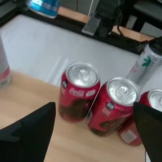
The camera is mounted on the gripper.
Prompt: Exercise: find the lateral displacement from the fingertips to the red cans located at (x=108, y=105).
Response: 3.1 centimetres right

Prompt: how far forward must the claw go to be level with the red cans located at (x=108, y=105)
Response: 9.4 centimetres

